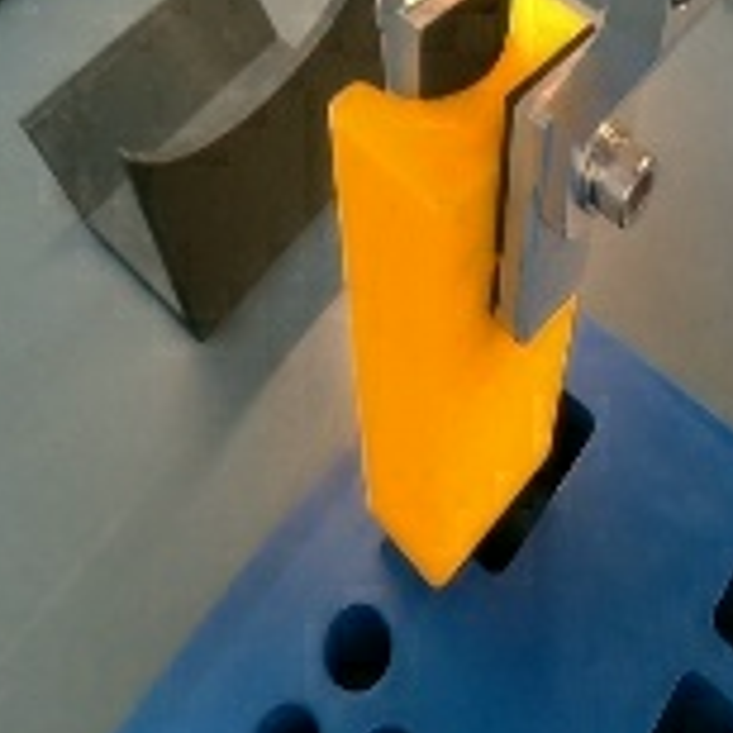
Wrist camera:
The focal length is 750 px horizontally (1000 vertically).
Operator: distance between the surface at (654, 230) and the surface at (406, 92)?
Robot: Close to 21.7cm.
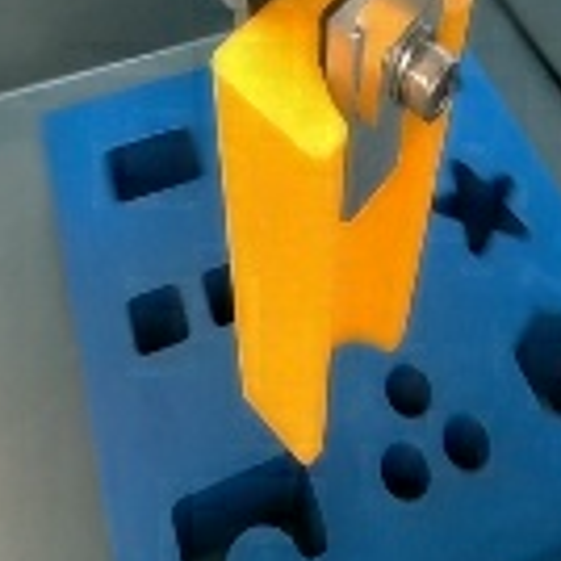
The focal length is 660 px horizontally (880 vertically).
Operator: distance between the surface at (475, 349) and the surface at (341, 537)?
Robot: Close to 8.5cm.
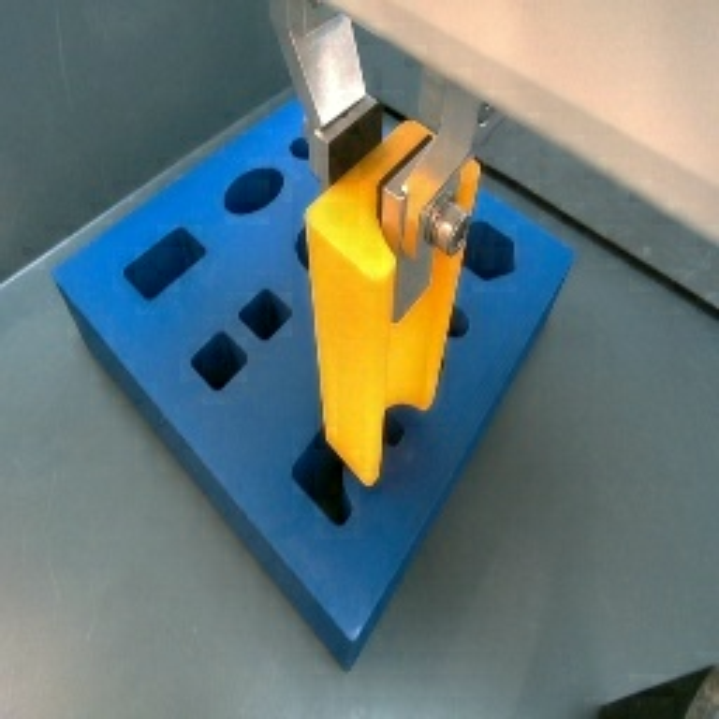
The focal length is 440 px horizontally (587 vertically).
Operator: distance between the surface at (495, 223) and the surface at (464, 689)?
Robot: Close to 21.0cm.
